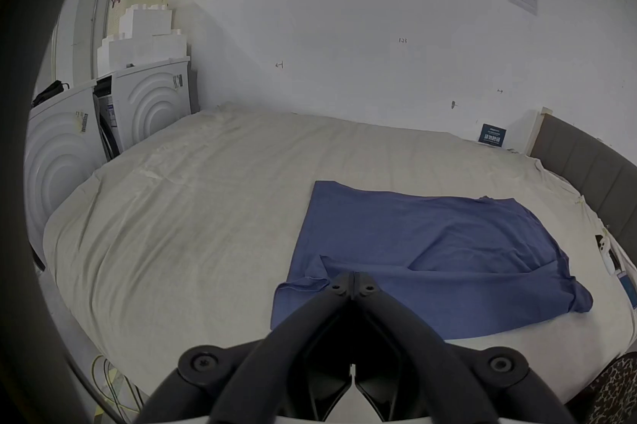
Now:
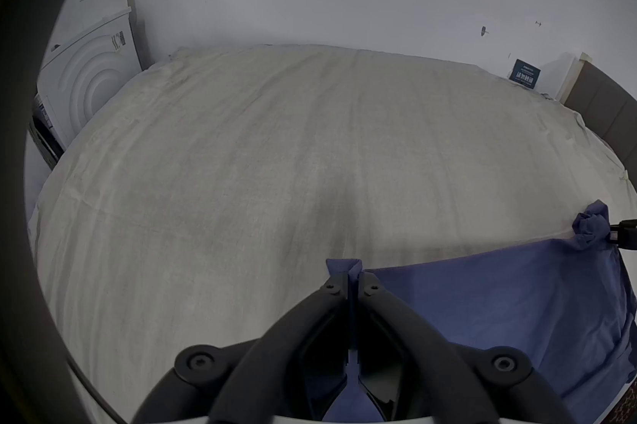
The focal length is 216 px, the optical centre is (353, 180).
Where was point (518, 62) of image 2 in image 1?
[485, 126]
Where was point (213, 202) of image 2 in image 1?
[269, 189]
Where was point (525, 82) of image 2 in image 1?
[492, 141]
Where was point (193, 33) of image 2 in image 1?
[237, 93]
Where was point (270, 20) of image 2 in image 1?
[297, 95]
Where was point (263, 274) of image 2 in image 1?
[293, 215]
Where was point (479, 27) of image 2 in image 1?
[450, 102]
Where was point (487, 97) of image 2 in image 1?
[445, 154]
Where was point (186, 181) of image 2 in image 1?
[252, 179]
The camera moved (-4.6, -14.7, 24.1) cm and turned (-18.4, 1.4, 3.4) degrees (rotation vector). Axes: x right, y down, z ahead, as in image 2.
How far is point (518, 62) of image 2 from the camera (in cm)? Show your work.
Match in image 1: (485, 126)
Lens distortion: too large to triangulate
Depth ≈ 71.1 cm
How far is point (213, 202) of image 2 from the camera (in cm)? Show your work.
Match in image 1: (269, 189)
Lens distortion: too large to triangulate
Depth ≈ 22.2 cm
